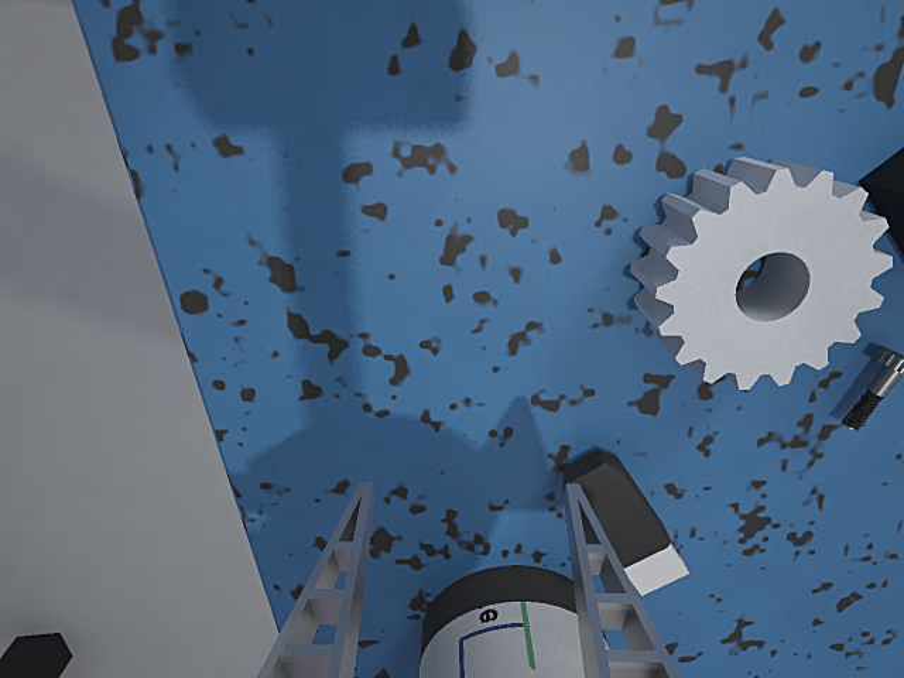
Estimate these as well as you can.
### What's the camera's distance to the bolt?
~161 millimetres

### Is it a move to the right to line the TCP up with the plug? Write 1 for yes and 0 for no.
1

### In this image, how far are the gripper's fingertips from the gear?
~91 millimetres

### Measure how far the surface at (384, 533) is from the gripper's fingertips.
~72 millimetres

### What distance lies between the surface at (808, 646) and the tips of the gripper?
~169 millimetres

### For the bolt, what's the left/right correction for the gripper?
right by 111 millimetres

### How far off is the plug from whoever took this picture?
~173 millimetres

